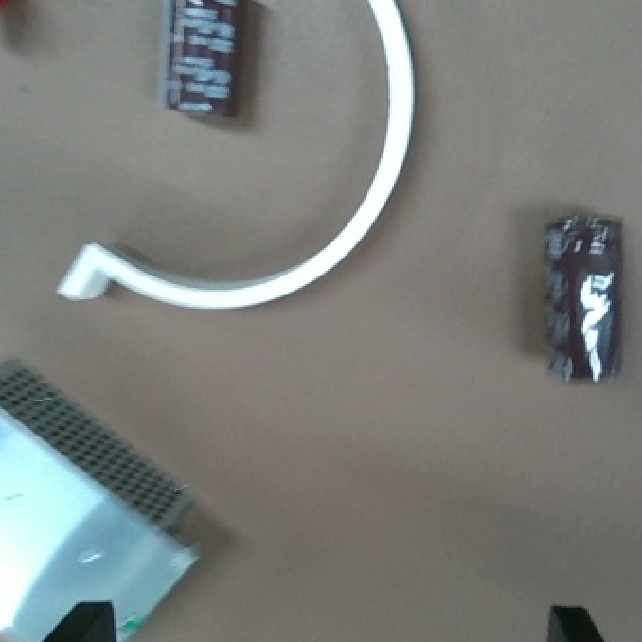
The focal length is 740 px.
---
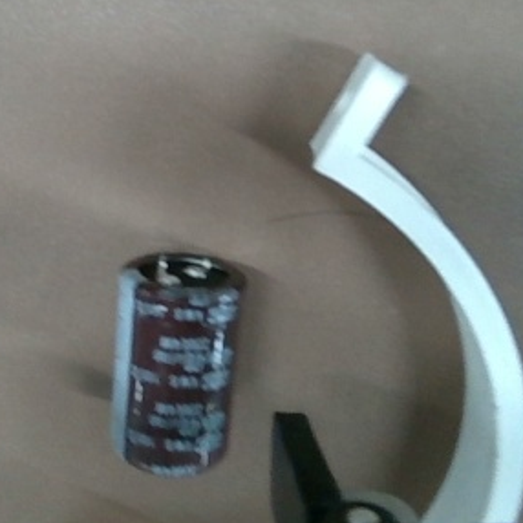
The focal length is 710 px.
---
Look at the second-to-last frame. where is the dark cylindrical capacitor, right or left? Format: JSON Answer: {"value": "right"}
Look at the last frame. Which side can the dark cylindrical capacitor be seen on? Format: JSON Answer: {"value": "left"}
